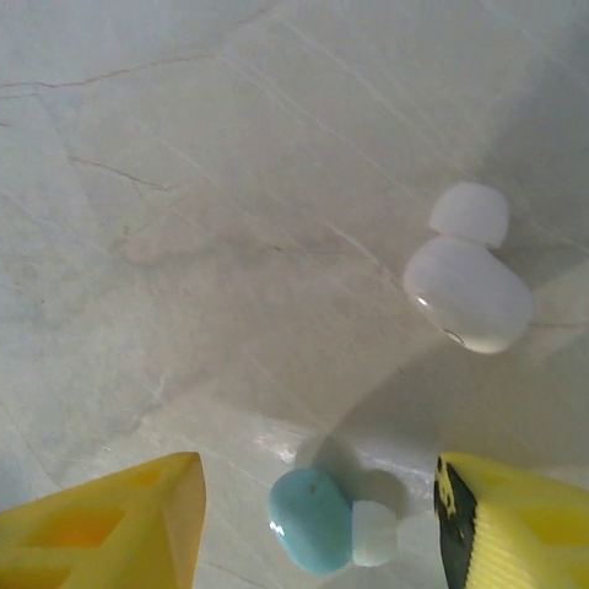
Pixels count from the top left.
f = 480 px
To slide the light-blue earbud at [319, 522] away from the white earbud at [468, 290], which way should I push it, right or left, from the camera's view?
left
Which way, left or right, would the light-blue earbud at [319, 522] travel in the picture if someone kicked it straight at the white earbud at [468, 290]?
right
After turning the picture upside down, would the white earbud at [468, 290] end up nearer the bottom edge than the light-blue earbud at [319, 522]?
yes
